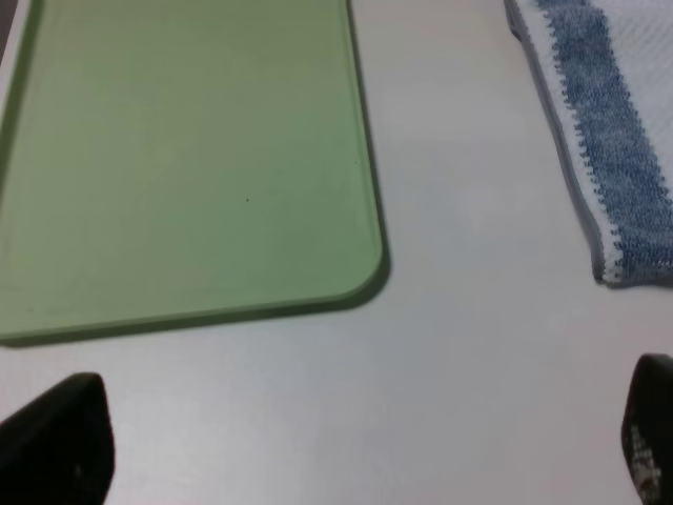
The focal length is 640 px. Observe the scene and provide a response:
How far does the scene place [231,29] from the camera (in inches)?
22.03

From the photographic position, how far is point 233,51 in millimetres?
545

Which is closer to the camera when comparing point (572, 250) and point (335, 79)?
point (572, 250)

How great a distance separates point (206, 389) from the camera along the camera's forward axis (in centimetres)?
38.8

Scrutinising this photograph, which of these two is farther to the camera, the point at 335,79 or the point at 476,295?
the point at 335,79

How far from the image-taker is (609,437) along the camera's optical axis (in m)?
0.352

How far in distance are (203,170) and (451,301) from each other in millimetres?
208

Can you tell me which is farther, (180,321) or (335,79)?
(335,79)

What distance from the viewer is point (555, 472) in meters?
0.345

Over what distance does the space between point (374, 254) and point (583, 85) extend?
0.679 ft

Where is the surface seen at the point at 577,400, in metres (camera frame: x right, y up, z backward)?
(0.136, -0.084, -0.363)

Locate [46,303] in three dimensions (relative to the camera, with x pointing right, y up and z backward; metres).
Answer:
(-0.191, -0.035, -0.429)

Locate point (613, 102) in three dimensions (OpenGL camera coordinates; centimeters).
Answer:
(20.0, 10.7, -46.6)

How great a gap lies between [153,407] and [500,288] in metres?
0.224

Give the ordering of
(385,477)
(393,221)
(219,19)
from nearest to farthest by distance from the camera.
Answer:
1. (385,477)
2. (393,221)
3. (219,19)

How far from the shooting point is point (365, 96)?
0.503m

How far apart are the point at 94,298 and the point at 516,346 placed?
0.273 m

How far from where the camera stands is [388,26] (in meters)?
0.542

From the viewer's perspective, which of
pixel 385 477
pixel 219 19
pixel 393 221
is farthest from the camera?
pixel 219 19

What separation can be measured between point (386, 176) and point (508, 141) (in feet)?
0.301

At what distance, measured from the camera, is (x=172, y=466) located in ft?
1.200

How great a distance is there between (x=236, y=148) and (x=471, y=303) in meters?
0.212

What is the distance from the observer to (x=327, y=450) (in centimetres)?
36.2
